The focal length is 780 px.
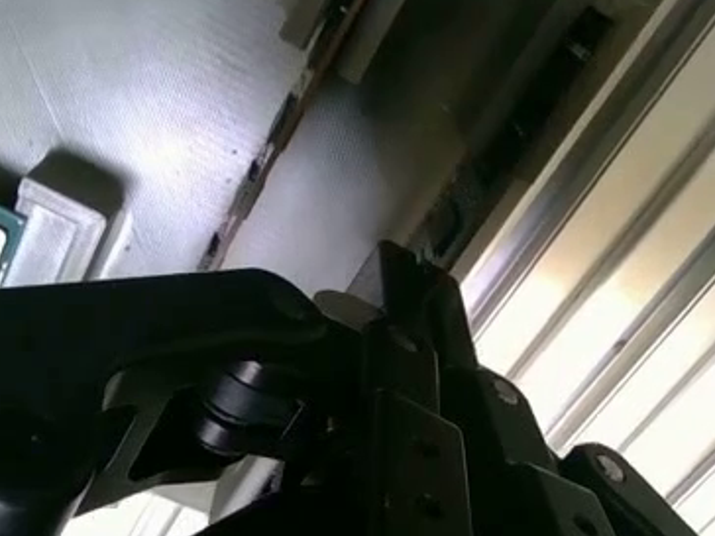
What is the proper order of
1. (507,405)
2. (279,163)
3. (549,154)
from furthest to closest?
(279,163) > (549,154) > (507,405)

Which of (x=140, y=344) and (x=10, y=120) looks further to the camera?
(x=10, y=120)

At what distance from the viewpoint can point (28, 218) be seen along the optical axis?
0.509 feet

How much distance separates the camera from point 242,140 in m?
0.158

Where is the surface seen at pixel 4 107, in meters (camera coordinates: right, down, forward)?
(-0.069, -0.032, 0.156)

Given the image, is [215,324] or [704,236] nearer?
[215,324]

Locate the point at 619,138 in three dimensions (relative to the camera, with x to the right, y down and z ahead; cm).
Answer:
(5.6, -2.7, 16.5)

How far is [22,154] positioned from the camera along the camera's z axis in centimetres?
16.0

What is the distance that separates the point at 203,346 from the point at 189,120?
7.3 cm

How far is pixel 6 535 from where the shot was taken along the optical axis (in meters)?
0.067

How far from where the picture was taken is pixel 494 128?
0.157m

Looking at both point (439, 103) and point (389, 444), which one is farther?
point (439, 103)

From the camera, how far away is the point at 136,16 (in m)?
0.148

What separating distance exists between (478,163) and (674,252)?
55 millimetres

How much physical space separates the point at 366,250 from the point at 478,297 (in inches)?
1.22

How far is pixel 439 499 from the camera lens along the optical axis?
8.0 cm

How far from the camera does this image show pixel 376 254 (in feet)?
0.501

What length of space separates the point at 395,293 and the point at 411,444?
0.050 metres

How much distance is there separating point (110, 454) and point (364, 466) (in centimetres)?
3.1

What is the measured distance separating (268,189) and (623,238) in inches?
3.15

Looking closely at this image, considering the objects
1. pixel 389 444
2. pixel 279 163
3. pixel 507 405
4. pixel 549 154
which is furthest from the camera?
pixel 279 163

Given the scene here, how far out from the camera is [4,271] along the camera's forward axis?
160mm

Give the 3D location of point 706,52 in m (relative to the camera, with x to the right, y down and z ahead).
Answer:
(0.070, -0.043, 0.157)
